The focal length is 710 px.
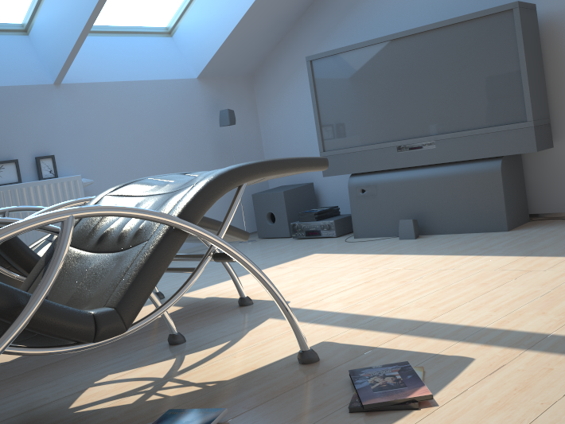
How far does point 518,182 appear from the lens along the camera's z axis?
15.9 ft

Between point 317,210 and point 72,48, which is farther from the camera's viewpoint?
point 317,210

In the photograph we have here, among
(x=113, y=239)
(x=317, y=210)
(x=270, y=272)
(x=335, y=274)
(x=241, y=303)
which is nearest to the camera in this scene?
(x=113, y=239)

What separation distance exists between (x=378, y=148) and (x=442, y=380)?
3.29m

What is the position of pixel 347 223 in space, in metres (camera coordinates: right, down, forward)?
(0.53, 0.10, 5.75)

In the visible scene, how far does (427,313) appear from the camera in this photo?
287 centimetres

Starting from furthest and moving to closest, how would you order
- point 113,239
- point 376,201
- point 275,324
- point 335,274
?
point 376,201 > point 335,274 > point 275,324 > point 113,239

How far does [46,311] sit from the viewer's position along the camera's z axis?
5.99 ft

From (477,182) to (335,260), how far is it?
1.11 meters

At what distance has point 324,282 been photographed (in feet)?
12.7

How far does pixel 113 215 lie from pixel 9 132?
3.46 m

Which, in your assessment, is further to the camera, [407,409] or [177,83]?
[177,83]

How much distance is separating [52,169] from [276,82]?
2.30 metres

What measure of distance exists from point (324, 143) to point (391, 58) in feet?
2.84

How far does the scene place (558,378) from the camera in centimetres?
197

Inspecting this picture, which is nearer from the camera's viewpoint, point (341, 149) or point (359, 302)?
point (359, 302)

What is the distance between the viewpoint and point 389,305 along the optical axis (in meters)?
3.10

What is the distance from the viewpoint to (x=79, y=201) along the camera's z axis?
2.92m

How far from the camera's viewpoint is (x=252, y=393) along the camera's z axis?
2.21 meters

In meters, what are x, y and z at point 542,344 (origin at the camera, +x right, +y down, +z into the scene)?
(0.83, 0.42, 2.28)

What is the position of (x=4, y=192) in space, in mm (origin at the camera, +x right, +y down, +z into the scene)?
(-1917, -137, 4826)

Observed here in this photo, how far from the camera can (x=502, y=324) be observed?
2565mm

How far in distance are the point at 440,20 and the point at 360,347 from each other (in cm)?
344
